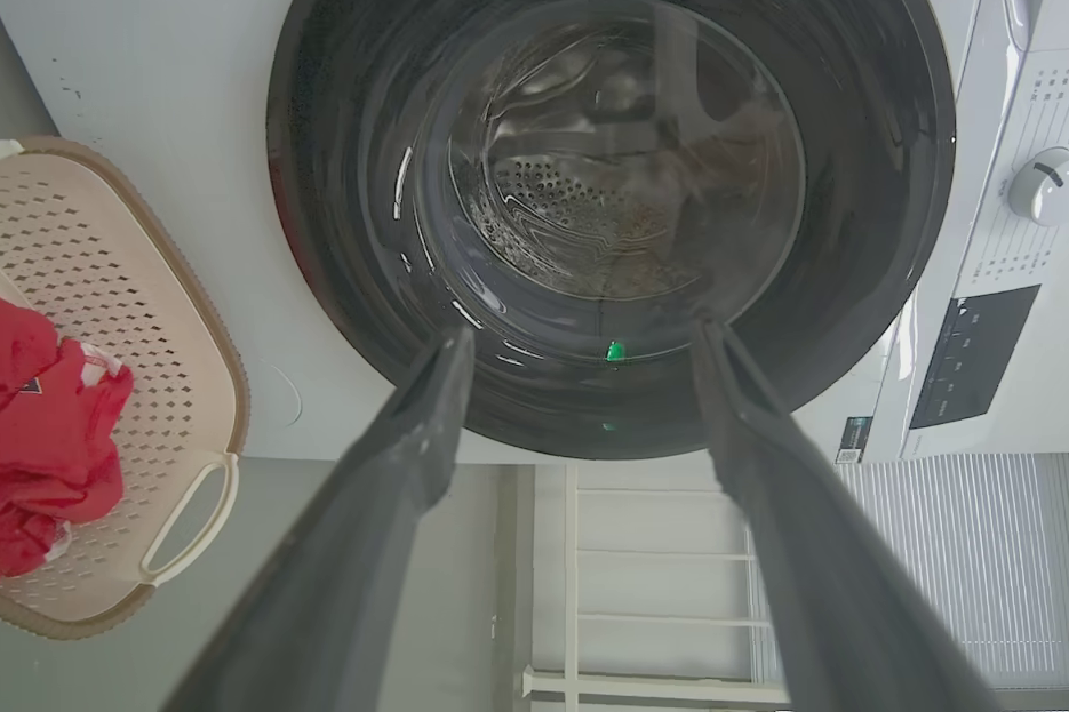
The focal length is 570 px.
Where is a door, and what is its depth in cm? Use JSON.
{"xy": [892, 174], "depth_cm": 39.2}
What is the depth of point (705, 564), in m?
1.980
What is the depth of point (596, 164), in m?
0.490
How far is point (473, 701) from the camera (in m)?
1.584
